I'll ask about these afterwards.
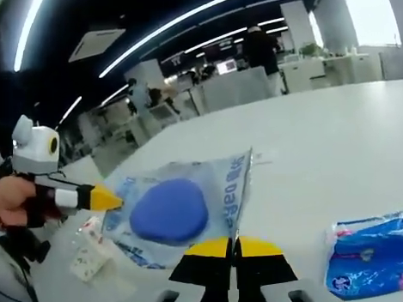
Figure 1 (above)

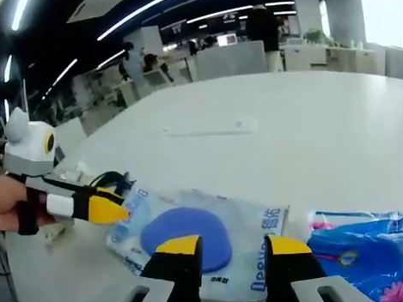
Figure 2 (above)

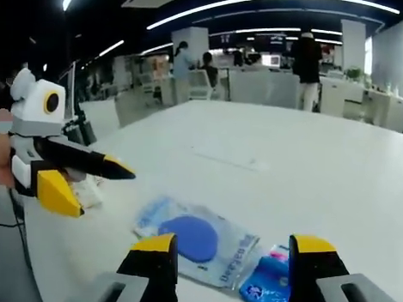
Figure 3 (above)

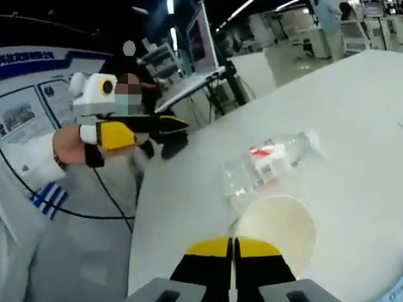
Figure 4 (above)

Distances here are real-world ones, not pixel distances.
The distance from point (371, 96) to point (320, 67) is 3358 mm.
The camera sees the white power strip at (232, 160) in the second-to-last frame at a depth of 489 mm.
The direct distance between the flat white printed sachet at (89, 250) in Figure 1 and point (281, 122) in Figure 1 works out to 618 mm.
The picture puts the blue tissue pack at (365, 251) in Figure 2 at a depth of 86 mm.
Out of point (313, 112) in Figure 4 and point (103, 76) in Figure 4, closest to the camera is point (103, 76) in Figure 4.
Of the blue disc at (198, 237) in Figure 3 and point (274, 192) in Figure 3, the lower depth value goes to the blue disc at (198, 237) in Figure 3.
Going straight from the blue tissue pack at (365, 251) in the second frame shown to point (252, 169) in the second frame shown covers 193 mm.
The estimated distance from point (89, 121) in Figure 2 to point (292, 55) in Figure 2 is 4918 mm.
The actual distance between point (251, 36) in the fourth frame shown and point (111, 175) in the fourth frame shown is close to 5509 mm.
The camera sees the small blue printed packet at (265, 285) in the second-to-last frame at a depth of 180 mm.
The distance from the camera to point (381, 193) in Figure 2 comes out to 138 mm.
